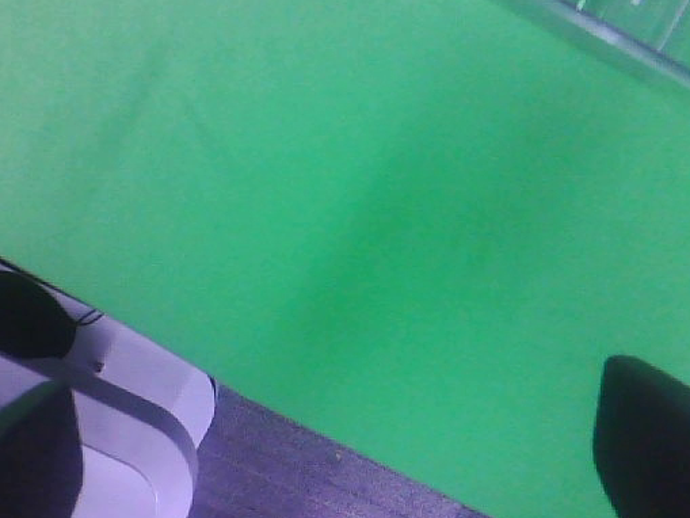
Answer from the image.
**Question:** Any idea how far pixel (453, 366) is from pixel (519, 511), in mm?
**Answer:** Approx. 91 mm

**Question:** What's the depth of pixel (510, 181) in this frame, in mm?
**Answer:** Approx. 340 mm

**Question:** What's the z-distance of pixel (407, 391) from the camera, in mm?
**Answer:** Approx. 355 mm

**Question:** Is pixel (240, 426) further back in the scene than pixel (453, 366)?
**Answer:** Yes

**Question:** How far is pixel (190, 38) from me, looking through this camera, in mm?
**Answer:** Approx. 312 mm

